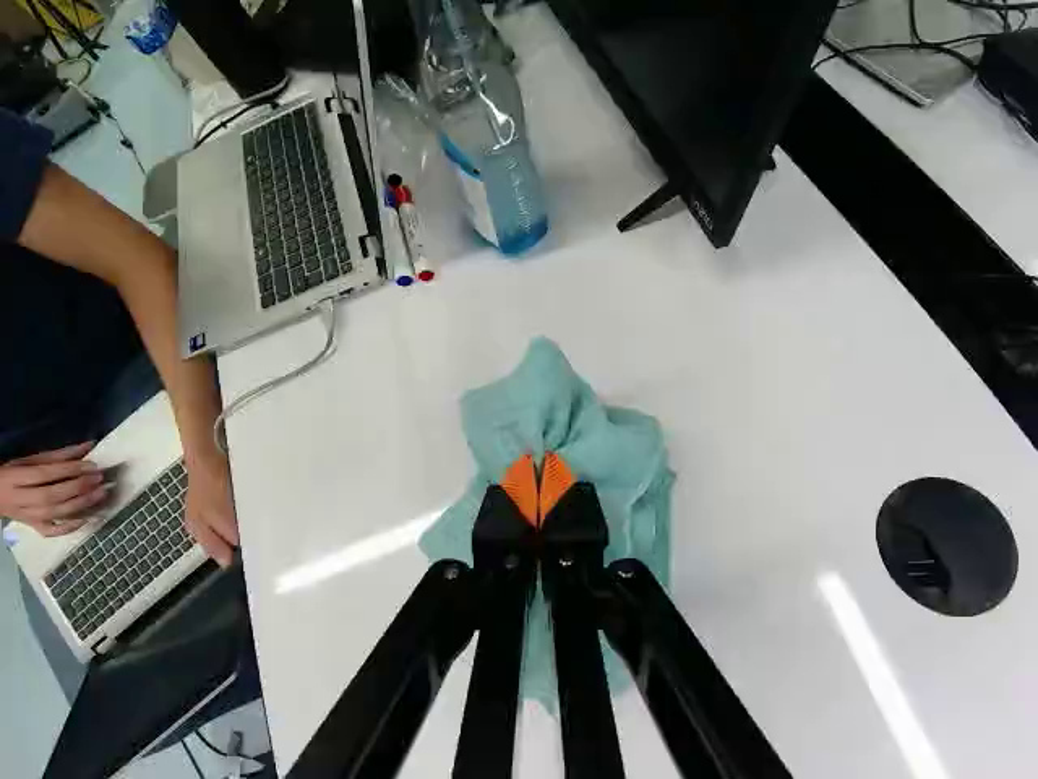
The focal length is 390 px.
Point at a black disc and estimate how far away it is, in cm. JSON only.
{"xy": [957, 529], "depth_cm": 25.2}
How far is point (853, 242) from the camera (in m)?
0.324
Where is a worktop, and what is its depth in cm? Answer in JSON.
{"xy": [779, 390], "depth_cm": 29.8}
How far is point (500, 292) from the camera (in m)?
0.365
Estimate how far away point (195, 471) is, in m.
0.438
